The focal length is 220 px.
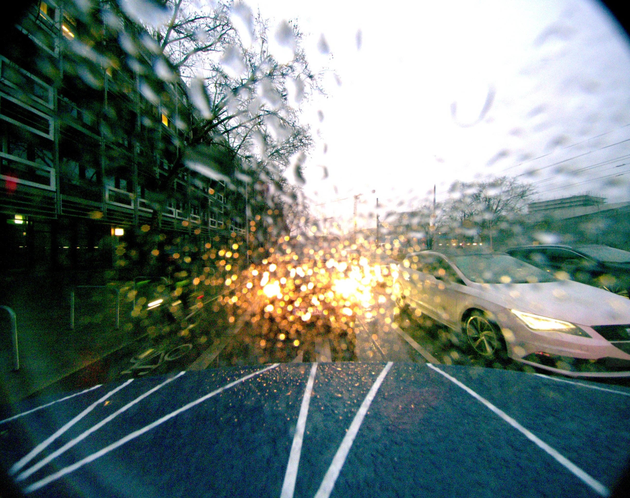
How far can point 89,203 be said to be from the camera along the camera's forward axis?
41.7 ft

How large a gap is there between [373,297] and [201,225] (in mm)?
23774

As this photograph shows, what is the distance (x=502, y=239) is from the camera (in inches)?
1938

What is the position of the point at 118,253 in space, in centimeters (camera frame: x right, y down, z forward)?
(-1462, 19, 1637)

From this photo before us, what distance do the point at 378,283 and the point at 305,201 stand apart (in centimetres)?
5577

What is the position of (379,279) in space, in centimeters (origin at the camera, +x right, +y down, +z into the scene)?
(275, 123, 967)

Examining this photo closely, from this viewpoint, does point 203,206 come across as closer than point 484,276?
No

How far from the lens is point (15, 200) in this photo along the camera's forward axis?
33.8 feet

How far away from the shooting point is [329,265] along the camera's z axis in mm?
5358

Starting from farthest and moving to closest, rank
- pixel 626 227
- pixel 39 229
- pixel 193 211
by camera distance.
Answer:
1. pixel 626 227
2. pixel 193 211
3. pixel 39 229

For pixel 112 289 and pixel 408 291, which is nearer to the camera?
pixel 408 291

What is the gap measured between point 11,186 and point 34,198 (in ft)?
6.47

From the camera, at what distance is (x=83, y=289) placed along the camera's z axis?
9050 millimetres

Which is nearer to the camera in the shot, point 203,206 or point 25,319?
point 25,319

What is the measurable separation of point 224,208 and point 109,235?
18518 millimetres

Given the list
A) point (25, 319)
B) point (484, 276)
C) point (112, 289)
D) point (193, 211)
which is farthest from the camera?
point (193, 211)

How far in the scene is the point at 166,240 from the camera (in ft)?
76.0

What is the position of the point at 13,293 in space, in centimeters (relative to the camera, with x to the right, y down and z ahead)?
(-1092, 152, 797)

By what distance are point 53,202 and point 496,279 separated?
18109 mm

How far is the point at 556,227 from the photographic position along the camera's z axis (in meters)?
37.8

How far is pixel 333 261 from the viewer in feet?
18.7

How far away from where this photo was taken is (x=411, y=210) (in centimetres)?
2349

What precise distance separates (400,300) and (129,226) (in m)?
20.2
